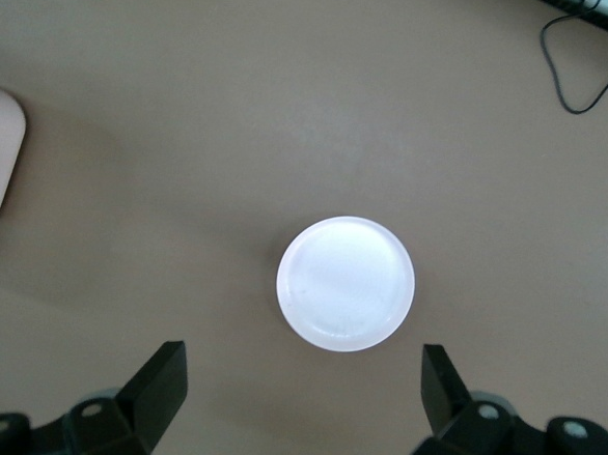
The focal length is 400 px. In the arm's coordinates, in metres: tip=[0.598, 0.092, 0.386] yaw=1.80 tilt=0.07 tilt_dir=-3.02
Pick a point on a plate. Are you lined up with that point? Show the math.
Plate: at (347, 274)
Where the gripper would land: (322, 240)
Offset right in the image ≈ 0.034 m
Offset up in the image ≈ -0.048 m
Image right, in the arm's axes = (cos(yaw), sin(yaw)) = (cos(1.80), sin(1.80)) = (-0.227, 0.974)
Image up, in the arm's axes = (-sin(yaw), cos(yaw)) = (-0.974, -0.227)
Move = offset right × image right + offset up × image up = 0.034 × (-0.227, 0.974) + (-0.048) × (-0.974, -0.227) = (0.039, 0.044) m
Target = tip + move = (0.598, 0.092) + (0.039, 0.044) = (0.637, 0.136) m
Distance to move = √(0.039² + 0.044²) = 0.059 m
Lined up (within 0.02 m)? 0.059 ≥ 0.02, so no
